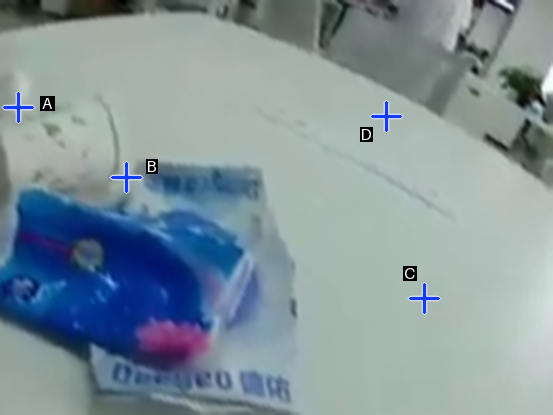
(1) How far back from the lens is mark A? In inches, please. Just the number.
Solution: 14.0
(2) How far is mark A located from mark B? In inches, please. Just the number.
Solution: 5.2
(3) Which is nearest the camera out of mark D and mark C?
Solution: mark C
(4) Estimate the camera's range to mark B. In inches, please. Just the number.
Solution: 13.9
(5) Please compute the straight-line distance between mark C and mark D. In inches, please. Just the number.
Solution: 21.1
